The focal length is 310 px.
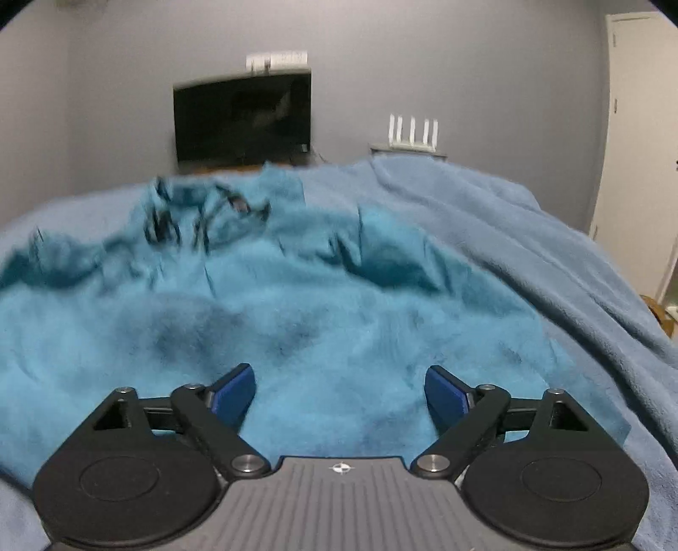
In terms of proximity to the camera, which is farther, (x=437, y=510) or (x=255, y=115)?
(x=255, y=115)

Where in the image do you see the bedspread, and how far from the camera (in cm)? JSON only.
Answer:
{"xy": [529, 254], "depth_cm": 36.8}

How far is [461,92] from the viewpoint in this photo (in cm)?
163.0

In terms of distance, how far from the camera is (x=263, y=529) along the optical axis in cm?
4.4

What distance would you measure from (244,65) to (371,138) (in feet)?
3.156

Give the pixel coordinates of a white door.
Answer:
[636,148]

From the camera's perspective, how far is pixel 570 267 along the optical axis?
1.183ft

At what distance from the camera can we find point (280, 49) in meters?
1.523

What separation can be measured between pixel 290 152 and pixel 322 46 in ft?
2.435

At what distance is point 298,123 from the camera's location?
1.615 m

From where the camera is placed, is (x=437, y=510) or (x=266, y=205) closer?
(x=437, y=510)

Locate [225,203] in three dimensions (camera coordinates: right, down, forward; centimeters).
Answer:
(-16.7, -13.4, 42.4)

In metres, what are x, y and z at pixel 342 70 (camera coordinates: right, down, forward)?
(-0.002, -1.375, 1.588)

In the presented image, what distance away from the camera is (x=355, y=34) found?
147.1 cm

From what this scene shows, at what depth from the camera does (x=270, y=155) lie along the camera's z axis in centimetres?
171.0

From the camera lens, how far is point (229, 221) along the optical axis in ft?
1.312

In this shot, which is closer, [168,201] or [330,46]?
[168,201]

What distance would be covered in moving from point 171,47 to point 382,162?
1.939 m

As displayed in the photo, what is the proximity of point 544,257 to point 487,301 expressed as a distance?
0.655 feet
